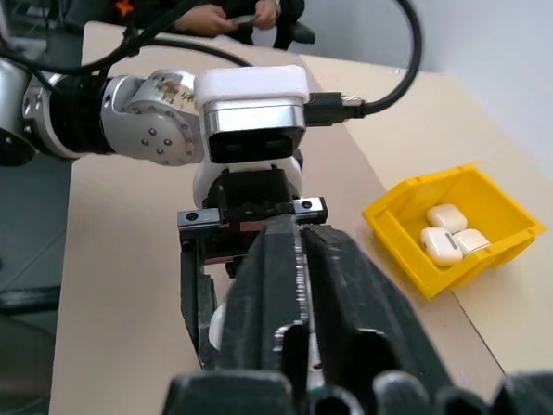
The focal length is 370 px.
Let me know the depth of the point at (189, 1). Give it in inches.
7.7

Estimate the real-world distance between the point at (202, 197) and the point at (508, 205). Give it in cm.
39.2

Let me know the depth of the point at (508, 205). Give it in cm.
43.7

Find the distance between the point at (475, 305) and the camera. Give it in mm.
401

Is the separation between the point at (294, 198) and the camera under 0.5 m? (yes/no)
Yes.

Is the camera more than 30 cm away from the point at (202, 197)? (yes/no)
No.

